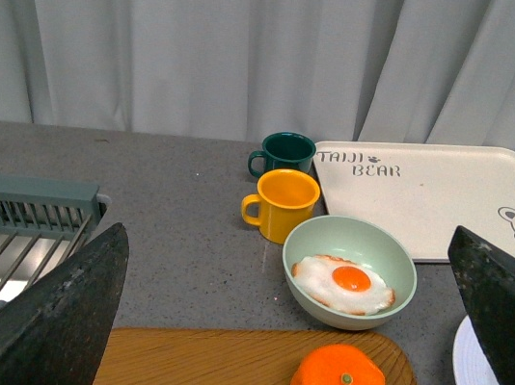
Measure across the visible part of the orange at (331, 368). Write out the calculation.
True size ≈ 6.1 cm
Edges: (298, 368), (379, 368)
Apparent size = 379 - 298 = 81 px
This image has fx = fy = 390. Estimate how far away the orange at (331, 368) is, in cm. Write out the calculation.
Distance from the camera = focal length * true size / apparent size = 390 * 6.1 / 81 = 29.4 cm
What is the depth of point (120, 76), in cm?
66.2
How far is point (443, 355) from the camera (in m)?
0.366
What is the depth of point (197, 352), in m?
0.344
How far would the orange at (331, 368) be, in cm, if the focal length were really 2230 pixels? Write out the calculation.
Distance from the camera = focal length * true size / apparent size = 2230 * 6.1 / 81 = 167.9 cm
